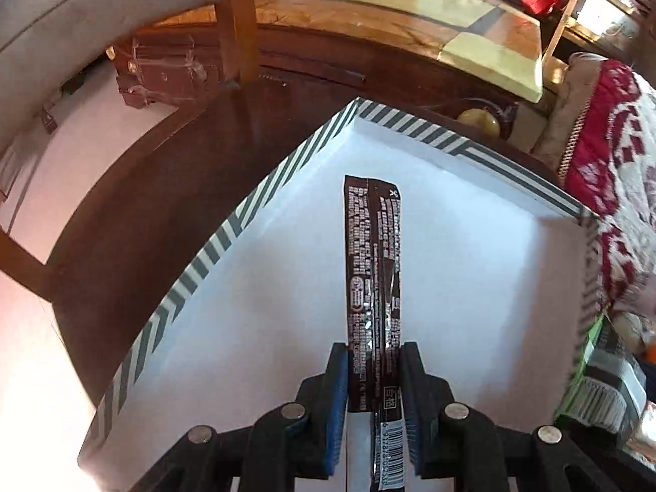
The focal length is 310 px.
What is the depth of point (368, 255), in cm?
12.5
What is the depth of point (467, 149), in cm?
21.8
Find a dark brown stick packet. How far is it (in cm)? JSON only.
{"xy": [376, 469], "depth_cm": 10.5}
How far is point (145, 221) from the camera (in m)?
0.194
